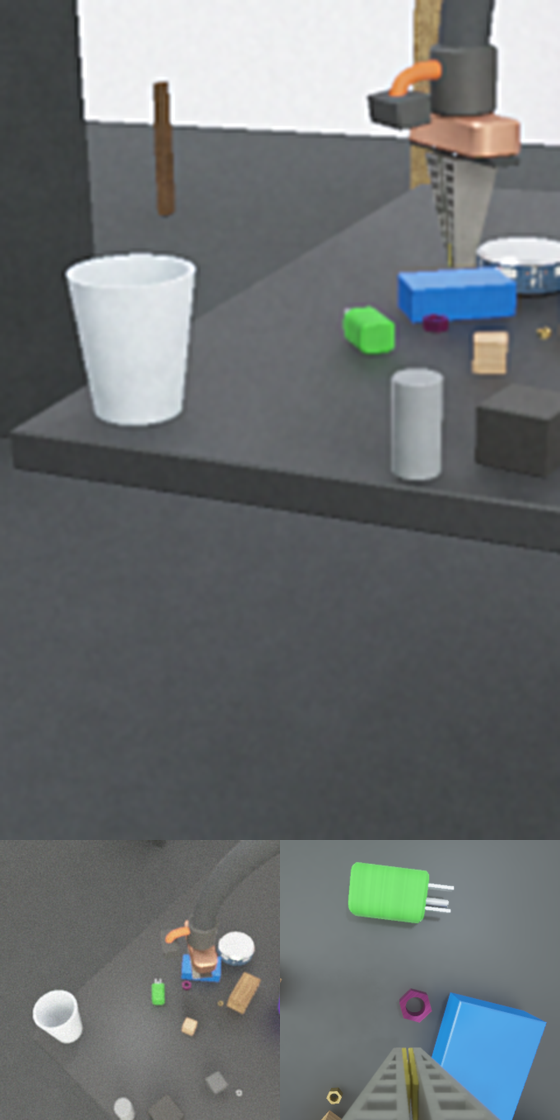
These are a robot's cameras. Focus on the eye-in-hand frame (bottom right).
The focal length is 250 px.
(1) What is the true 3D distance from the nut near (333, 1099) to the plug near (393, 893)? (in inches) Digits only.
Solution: 5.9
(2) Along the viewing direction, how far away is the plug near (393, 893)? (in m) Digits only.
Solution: 0.140
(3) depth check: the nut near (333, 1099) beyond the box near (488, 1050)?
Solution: Yes
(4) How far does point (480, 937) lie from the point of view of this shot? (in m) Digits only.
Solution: 0.174
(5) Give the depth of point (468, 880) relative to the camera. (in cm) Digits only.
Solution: 16.8
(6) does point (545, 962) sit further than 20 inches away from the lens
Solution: No
